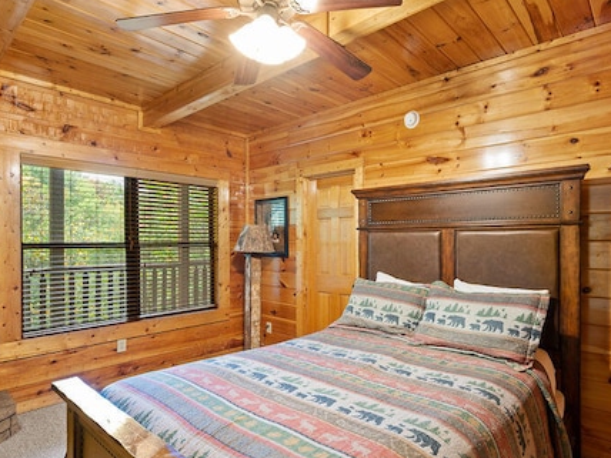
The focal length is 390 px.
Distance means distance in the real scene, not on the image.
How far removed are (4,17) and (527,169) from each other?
10.0 ft

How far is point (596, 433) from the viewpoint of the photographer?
2125 millimetres

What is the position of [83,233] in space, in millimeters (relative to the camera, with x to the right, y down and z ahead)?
(-1910, 50, 3626)

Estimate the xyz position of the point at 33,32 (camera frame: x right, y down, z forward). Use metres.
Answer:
(-1.61, -1.18, 2.59)

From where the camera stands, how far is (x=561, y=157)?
2.31m

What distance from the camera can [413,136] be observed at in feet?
10.2

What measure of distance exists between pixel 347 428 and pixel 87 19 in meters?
2.58

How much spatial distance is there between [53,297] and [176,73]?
2.10 meters

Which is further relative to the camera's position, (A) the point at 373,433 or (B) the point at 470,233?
(B) the point at 470,233

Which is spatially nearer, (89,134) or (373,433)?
(373,433)

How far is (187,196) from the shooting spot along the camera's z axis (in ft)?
14.0

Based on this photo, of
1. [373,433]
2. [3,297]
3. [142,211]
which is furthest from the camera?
[142,211]

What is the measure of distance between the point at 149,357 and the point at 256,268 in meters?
1.33

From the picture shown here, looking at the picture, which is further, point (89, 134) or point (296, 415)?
point (89, 134)

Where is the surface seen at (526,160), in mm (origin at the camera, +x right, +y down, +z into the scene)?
(1467, -452, 2459)

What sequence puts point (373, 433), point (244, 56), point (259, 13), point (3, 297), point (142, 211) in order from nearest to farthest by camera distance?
point (373, 433) < point (259, 13) < point (244, 56) < point (3, 297) < point (142, 211)

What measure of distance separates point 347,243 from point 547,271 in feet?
5.86

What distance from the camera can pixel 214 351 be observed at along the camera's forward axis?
4.26 meters

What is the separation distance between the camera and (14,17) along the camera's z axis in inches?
86.5

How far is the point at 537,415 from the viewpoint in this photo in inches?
62.0

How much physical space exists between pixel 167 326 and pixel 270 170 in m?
1.91

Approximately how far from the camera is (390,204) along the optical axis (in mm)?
3019

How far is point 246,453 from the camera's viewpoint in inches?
44.4
